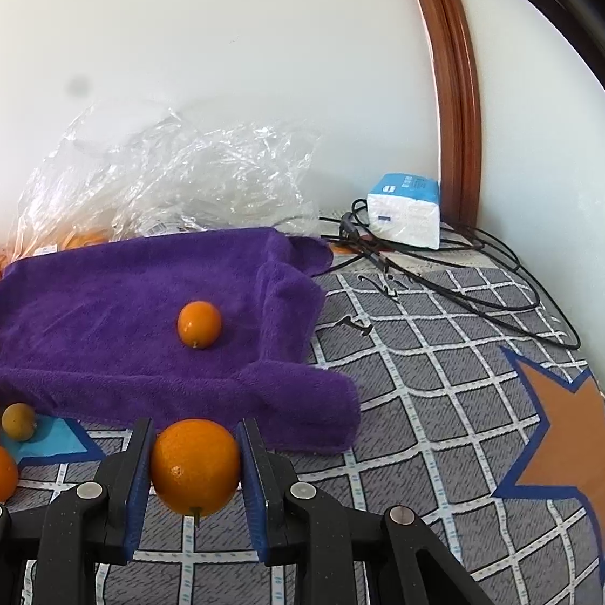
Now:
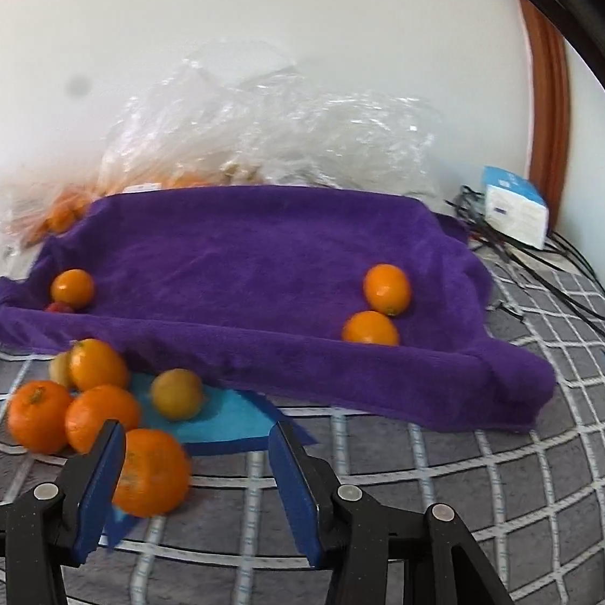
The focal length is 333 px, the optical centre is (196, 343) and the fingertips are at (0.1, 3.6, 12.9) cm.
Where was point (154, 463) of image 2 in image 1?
out of view
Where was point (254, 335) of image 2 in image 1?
[63, 376]
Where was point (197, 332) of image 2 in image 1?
[26, 376]
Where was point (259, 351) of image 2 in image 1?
[62, 388]
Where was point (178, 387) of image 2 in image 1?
[15, 416]
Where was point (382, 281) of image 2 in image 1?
[188, 318]
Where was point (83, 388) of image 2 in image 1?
out of view
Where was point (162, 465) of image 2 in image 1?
out of view
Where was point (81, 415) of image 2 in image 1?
out of view
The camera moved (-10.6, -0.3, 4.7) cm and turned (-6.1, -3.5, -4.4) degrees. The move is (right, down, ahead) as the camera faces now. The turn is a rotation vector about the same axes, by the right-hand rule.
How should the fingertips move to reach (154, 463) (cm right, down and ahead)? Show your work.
In image 1: out of view, so can't triangulate
Depth ≈ 13.1 cm
Right of the camera ≈ -1.7 cm
Down from the camera ≈ 5.0 cm
From the fingertips = (right, down, depth) − fingertips = (-1.7, 5.0, 13.1) − (0.1, 3.6, 12.9) = (-1.8, 1.4, 0.2) cm
Between the fingers? maybe
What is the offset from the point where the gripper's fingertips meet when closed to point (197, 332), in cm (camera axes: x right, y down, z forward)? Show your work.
In image 1: (26, 376)
Lens distortion: too large to triangulate
Depth ≈ 16.9 cm
Right of the camera = (x − centre x) × depth / focal length = (197 − 196) × 16.9 / 333 = 0.1 cm
Down from the camera = (y − centre y) × depth / focal length = (332 − 343) × 16.9 / 333 = -0.6 cm
From the fingertips = (right, down, depth) − fingertips = (0.1, -0.6, 16.9) − (0.1, 3.6, 12.9) = (0.0, -4.2, 4.0) cm
Between the fingers? no
